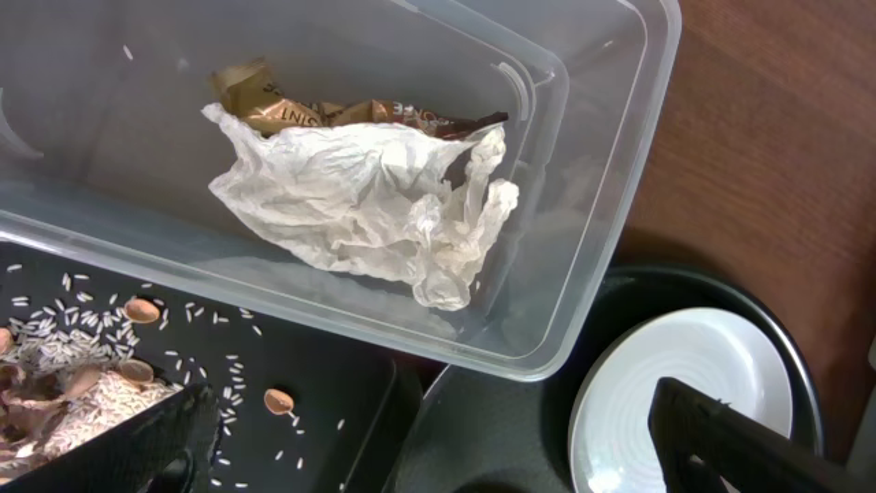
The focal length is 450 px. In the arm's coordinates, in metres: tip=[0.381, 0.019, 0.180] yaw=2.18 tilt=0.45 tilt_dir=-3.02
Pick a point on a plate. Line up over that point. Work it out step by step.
Plate: at (701, 347)
Spot straight below the gripper: (373, 286)
Offset right in the picture ≈ 0.248 m
Offset up in the picture ≈ -0.056 m
Picture right, in the arm's axes = (cos(yaw), sin(yaw)) = (cos(2.18), sin(2.18)) = (-0.572, 0.820)
Picture up, in the arm's axes = (-sin(yaw), cos(yaw)) = (-0.820, -0.572)
Move = offset right · picture right + offset up · picture up = 0.248 · (-0.572, 0.820) + (-0.056) · (-0.820, -0.572) = (-0.096, 0.235) m
Target = tip + move = (0.381, 0.019) + (-0.096, 0.235) = (0.285, 0.254) m
Distance to move = √((-0.096)² + 0.235²) = 0.254 m
Already lined up (within 0.02 m)? 0.254 ≥ 0.02, so no
